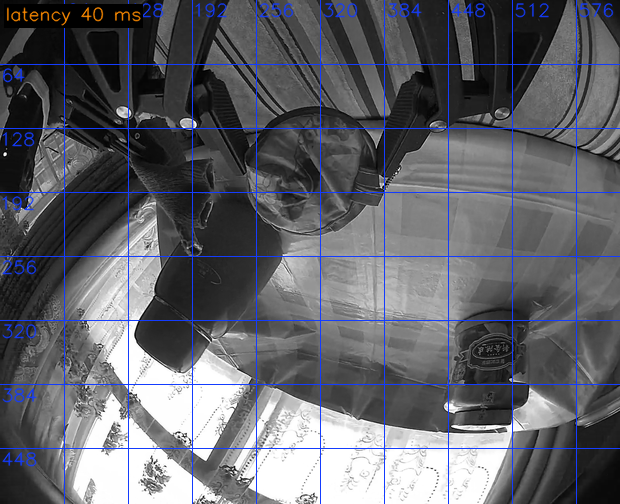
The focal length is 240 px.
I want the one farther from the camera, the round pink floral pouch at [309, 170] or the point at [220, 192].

the point at [220, 192]

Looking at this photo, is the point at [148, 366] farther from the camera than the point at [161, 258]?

yes

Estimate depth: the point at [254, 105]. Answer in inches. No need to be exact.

7 inches

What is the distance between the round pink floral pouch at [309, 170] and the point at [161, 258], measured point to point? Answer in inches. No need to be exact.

18 inches

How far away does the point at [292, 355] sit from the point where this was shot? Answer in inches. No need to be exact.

23 inches

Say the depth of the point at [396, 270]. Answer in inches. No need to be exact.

11 inches

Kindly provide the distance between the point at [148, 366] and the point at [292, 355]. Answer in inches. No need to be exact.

23 inches

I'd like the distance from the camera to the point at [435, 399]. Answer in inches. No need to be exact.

16 inches

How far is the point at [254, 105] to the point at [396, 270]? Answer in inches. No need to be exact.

10 inches

